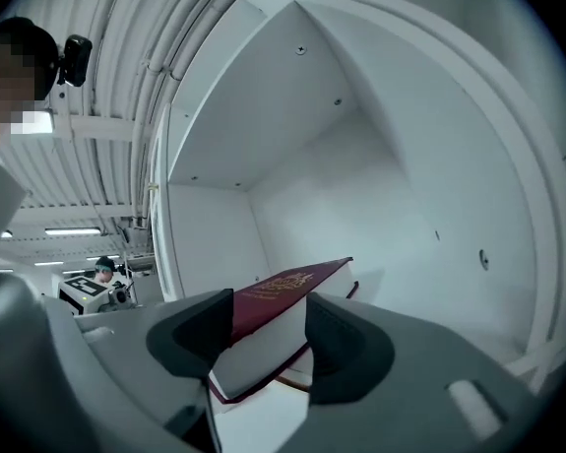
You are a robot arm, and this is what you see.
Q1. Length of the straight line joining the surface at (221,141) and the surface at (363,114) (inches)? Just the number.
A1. 11.0

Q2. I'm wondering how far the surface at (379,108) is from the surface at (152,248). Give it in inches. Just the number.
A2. 184.2

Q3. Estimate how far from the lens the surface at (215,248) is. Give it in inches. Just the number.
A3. 12.6

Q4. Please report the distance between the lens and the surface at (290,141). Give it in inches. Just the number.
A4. 11.5

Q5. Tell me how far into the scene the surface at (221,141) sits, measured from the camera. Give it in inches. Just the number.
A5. 9.1

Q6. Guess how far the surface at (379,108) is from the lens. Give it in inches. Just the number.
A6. 5.8

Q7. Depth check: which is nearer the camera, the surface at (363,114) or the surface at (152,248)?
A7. surface at (363,114)

